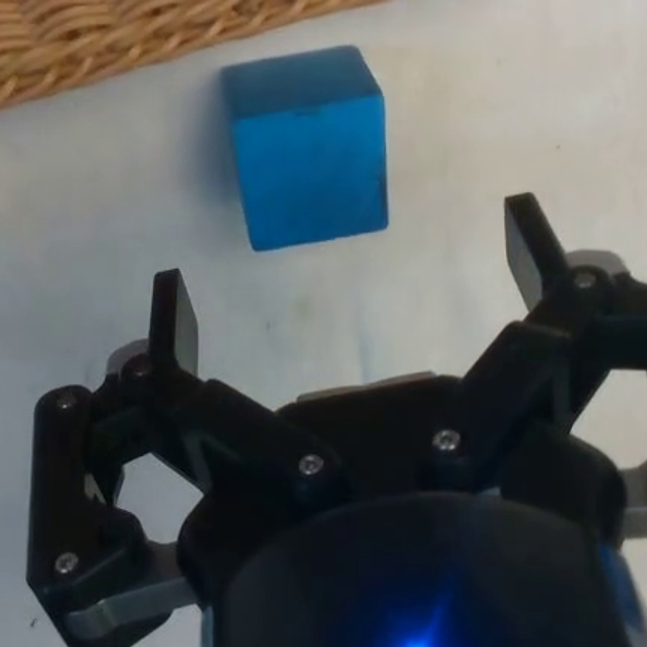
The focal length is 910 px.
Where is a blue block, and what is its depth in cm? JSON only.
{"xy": [306, 113], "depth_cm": 28.8}
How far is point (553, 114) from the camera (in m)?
0.35
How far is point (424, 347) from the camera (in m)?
0.41
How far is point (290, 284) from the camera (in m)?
0.38
